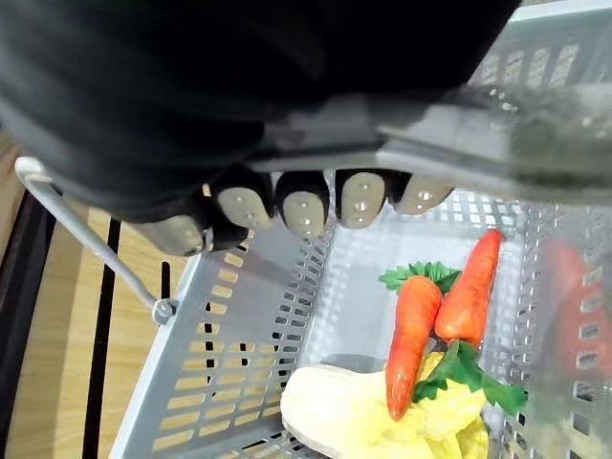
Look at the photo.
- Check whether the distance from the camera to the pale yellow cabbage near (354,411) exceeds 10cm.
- yes
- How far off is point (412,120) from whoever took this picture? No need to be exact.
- 6cm
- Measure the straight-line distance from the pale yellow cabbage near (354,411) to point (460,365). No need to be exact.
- 9cm
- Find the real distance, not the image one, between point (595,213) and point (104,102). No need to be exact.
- 21cm
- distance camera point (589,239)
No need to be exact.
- 15cm
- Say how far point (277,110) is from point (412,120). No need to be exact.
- 3cm
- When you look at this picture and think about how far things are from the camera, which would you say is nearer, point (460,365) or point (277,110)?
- point (277,110)
